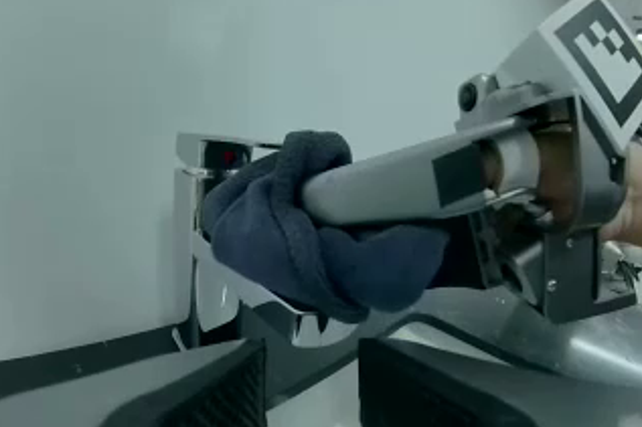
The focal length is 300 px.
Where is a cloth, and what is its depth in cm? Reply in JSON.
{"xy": [304, 241], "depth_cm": 11.5}
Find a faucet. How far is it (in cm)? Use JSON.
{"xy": [191, 219], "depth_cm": 19.2}
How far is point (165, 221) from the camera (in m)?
0.24
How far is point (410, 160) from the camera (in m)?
0.12
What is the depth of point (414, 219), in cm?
11.7
